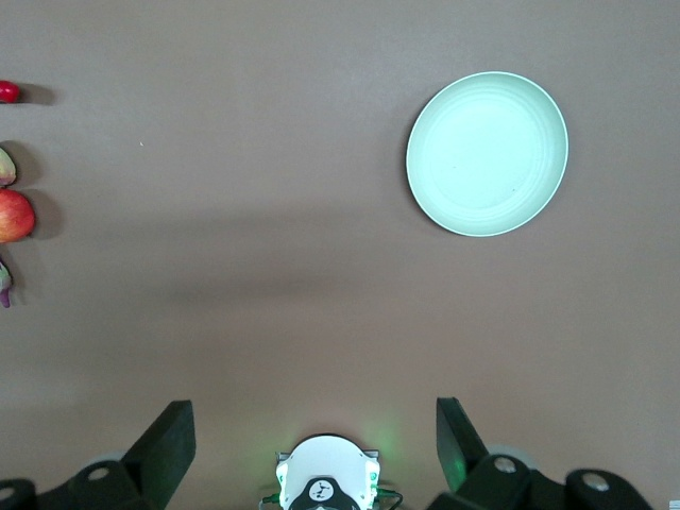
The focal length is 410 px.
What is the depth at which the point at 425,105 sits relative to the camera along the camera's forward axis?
574mm

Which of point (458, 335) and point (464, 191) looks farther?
point (458, 335)

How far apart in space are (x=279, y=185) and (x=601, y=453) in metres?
0.732

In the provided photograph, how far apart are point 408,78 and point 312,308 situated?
1.220ft

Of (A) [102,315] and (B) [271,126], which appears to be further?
(A) [102,315]

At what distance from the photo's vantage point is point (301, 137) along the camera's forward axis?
0.591m

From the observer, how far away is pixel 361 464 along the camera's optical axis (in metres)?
0.714

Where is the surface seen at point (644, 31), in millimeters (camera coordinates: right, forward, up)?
(400, 540, 298)

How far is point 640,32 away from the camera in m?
0.541

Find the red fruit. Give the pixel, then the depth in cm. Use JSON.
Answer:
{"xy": [14, 215], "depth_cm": 58.5}

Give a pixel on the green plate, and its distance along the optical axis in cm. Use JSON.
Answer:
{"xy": [487, 153], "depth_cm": 59.0}

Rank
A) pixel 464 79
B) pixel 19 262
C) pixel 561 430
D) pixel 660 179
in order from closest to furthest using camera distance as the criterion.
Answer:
pixel 464 79
pixel 660 179
pixel 19 262
pixel 561 430

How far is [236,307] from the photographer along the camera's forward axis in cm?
66.7

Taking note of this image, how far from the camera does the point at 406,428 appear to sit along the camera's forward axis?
725mm

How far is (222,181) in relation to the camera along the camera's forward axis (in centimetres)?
61.0

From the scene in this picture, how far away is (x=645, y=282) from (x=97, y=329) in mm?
892

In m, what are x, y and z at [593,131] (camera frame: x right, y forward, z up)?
(0.356, 0.578, 0.178)

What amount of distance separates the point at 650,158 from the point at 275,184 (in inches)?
21.44

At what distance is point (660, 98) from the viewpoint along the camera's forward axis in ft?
1.848
